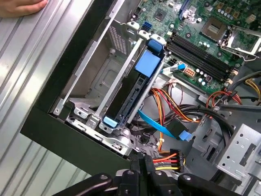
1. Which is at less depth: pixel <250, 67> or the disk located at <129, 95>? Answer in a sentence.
The disk located at <129, 95> is in front.
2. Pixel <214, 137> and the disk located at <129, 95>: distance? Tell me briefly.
Approximately 241mm.
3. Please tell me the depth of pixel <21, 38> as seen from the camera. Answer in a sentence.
Its depth is about 350mm.
